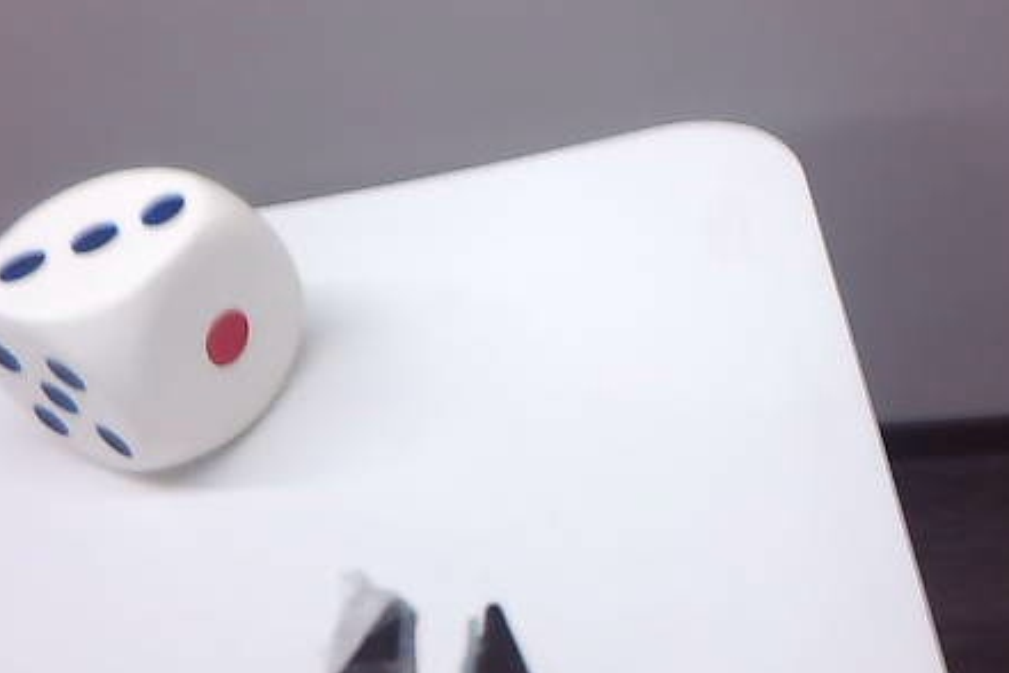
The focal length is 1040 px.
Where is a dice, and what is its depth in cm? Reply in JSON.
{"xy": [138, 314], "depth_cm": 33.4}
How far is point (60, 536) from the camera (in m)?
0.363
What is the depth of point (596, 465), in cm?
34.8
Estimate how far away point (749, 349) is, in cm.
37.6
